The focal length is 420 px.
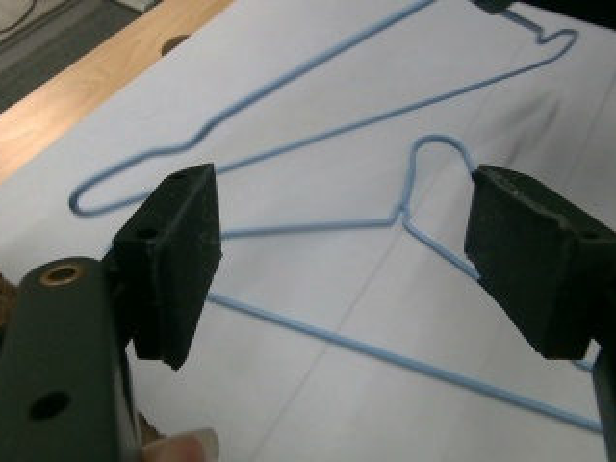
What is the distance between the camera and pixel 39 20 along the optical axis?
154.6 centimetres

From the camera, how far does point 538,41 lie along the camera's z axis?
0.416 metres

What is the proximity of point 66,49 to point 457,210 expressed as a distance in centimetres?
160.5

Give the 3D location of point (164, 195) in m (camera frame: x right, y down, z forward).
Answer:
(-0.032, -0.008, 0.094)

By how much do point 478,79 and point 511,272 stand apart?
0.355 m

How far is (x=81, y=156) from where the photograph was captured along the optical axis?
1.179 ft

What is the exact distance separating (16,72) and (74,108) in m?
1.290

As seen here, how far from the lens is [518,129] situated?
36.1 centimetres

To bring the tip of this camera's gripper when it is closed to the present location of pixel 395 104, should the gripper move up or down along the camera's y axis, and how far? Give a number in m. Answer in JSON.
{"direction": "up", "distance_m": 0.111}

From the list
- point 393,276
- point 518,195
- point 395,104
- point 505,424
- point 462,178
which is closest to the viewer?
point 518,195

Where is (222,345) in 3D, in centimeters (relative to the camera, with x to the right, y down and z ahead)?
(-5.6, 7.5, 27.5)

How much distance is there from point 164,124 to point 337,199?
0.571ft

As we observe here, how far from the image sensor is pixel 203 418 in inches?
9.94

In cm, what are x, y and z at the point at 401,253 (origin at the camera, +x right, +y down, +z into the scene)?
(6.9, 1.6, 30.5)

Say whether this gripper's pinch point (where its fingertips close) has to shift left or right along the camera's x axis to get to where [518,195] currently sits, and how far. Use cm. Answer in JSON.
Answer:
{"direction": "right", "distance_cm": 4.0}

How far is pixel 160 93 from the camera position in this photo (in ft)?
1.303

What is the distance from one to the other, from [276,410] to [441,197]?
0.200m

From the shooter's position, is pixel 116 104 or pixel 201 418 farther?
pixel 116 104

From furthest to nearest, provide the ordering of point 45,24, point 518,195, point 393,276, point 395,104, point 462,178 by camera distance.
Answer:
point 45,24 > point 395,104 > point 462,178 > point 393,276 > point 518,195

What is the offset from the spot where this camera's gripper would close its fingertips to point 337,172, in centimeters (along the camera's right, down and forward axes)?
(1.8, -4.4, 23.7)

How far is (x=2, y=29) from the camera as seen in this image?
151.7cm

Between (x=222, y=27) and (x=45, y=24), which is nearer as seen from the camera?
(x=222, y=27)

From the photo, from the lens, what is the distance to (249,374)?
0.265m

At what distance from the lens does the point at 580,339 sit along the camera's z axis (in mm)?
81

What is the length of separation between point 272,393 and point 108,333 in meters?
0.214

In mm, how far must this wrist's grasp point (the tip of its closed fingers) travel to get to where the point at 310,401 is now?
184
